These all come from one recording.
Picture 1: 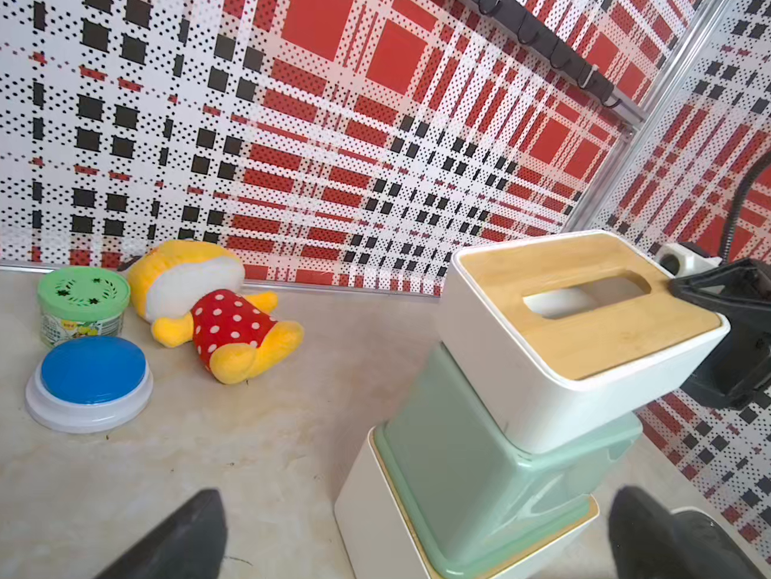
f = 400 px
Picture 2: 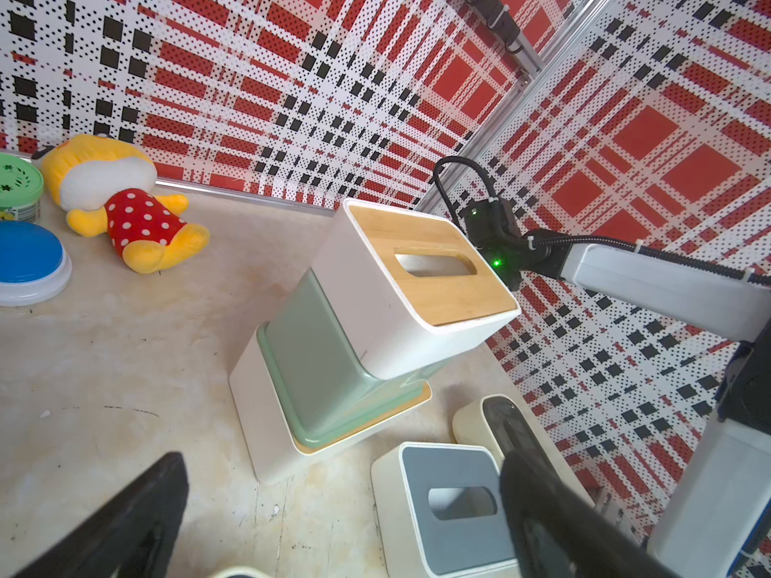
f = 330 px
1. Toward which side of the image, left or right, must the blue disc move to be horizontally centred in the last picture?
Right
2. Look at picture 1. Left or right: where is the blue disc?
Left
